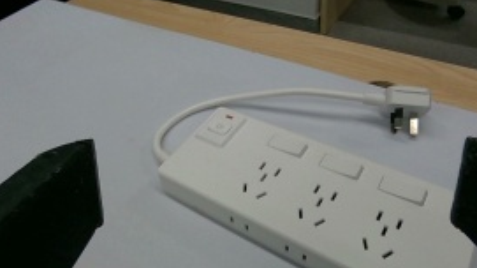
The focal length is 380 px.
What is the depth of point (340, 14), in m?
1.765
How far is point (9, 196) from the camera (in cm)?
6.7
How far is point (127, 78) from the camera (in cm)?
43.1
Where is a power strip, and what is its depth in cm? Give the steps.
Location: (345, 215)
Edges: (297, 263), (353, 157)
Apparent size = √((353 - 297)² + (263 - 157)²) = 120 px
Actual size ≈ 8.5 cm
Depth = focal length × actual size / apparent size = 380 × 8.5 / 120 = 26.9 cm
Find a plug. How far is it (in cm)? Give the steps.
Location: (407, 99)
Edges: (389, 111), (426, 111)
Apparent size = 426 - 389 = 37 px
Actual size ≈ 2.9 cm
Depth = focal length × actual size / apparent size = 380 × 2.9 / 37 = 29.8 cm
